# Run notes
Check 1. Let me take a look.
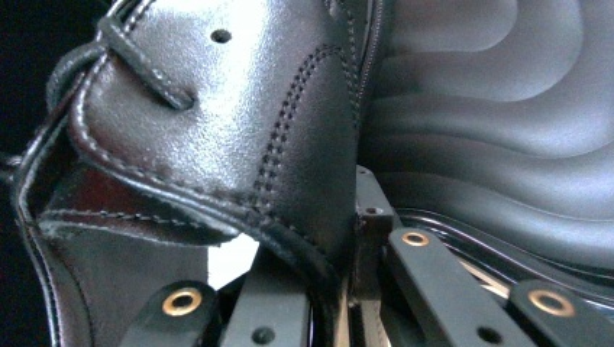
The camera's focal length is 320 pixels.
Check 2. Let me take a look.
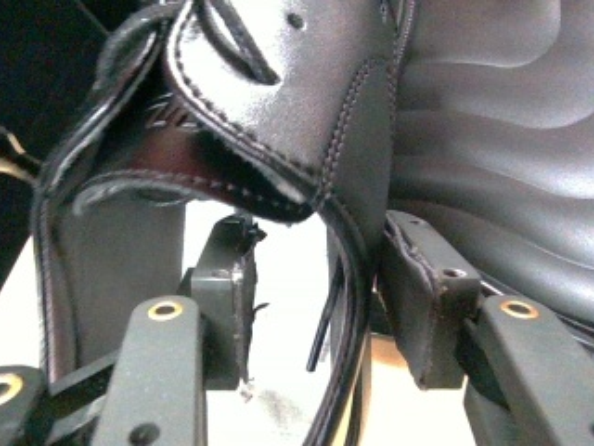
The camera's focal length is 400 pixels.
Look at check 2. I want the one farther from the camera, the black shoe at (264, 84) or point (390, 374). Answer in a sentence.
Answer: Comparing how far the black shoe at (264, 84) and point (390, 374) are from the camera, the farther is point (390, 374).
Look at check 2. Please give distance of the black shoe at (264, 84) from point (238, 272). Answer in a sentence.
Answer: A string stretched from the black shoe at (264, 84) to point (238, 272) would measure 34 mm.
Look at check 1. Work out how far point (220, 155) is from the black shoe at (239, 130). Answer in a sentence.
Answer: Point (220, 155) and the black shoe at (239, 130) are 7 mm apart.
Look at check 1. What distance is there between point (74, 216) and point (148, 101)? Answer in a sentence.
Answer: Point (74, 216) and point (148, 101) sit about 26 mm from each other.
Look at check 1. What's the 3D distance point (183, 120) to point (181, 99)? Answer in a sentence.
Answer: The segment joining point (183, 120) and point (181, 99) has a length of 5 mm.
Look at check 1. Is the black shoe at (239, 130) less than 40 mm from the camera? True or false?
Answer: false
